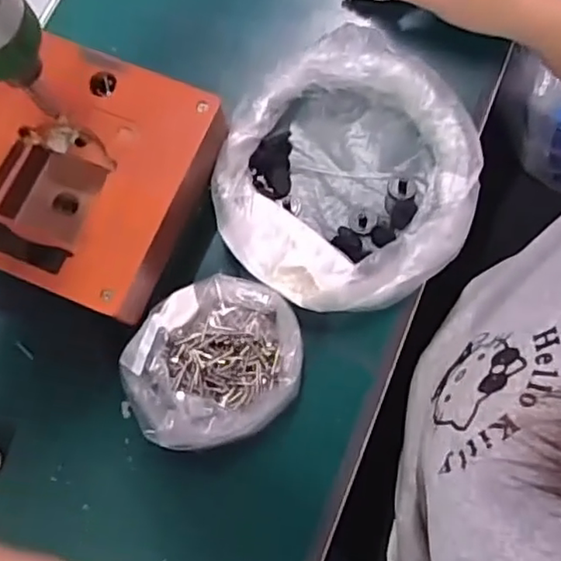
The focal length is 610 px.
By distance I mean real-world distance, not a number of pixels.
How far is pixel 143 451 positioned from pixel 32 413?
78 mm

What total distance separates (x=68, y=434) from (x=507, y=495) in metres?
0.28

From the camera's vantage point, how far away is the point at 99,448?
1.347 ft

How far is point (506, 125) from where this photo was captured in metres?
0.64

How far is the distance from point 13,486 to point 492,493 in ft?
0.99

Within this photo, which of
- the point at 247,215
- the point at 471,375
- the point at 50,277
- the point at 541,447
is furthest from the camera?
the point at 247,215

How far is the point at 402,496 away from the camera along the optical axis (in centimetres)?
45.4

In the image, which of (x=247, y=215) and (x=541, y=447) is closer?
(x=541, y=447)

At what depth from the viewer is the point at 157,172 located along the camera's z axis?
1.241 ft

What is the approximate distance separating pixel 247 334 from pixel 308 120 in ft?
0.54

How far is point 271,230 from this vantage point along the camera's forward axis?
40.3cm

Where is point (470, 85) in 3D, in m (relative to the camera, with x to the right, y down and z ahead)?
(0.141, -0.145, 0.440)

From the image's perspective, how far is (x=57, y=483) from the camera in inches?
15.92

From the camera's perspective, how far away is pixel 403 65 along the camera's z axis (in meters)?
0.42

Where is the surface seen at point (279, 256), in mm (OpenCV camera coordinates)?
(0, -17, 399)

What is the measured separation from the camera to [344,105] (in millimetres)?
440

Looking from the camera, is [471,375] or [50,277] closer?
[471,375]

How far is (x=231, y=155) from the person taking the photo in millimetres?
415

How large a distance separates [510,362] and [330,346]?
0.14 m

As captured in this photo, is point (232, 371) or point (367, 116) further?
point (367, 116)

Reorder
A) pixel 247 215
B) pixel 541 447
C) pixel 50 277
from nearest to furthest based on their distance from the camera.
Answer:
pixel 541 447, pixel 50 277, pixel 247 215

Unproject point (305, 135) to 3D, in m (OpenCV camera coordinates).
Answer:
(0.019, -0.107, 0.443)

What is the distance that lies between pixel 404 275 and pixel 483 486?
168 mm
